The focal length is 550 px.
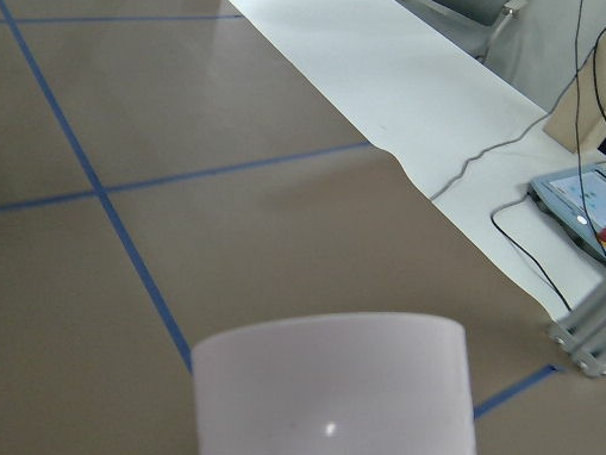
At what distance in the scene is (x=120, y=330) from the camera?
486mm

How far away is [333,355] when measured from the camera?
0.116 metres

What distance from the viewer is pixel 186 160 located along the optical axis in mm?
685

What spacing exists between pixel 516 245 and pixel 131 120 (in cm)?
62.6

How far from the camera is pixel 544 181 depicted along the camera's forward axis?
102.3cm

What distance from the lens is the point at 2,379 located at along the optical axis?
427 mm

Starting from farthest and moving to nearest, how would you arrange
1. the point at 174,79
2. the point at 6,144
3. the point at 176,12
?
the point at 176,12, the point at 174,79, the point at 6,144

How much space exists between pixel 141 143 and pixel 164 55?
9.44 inches

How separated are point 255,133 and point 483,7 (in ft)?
7.069

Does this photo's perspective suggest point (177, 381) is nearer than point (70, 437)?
No

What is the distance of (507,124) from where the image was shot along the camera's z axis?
1.224 metres

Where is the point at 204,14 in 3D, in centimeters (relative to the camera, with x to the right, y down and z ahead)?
(-17.8, -38.1, 100.0)

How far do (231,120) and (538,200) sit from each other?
596 millimetres

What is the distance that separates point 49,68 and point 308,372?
769 mm

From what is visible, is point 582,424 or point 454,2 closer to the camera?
point 582,424

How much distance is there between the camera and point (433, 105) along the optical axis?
1202 millimetres

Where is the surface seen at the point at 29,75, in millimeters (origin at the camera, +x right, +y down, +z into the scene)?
(-363, -201, 731)

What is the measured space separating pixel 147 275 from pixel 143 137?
0.231 m

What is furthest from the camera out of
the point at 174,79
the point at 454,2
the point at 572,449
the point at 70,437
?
the point at 454,2

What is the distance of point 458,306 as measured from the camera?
617 millimetres

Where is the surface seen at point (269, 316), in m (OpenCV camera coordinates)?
(-0.033, 0.088, 0.540)

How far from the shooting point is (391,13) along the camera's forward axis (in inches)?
60.83

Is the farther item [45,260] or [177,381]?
[45,260]
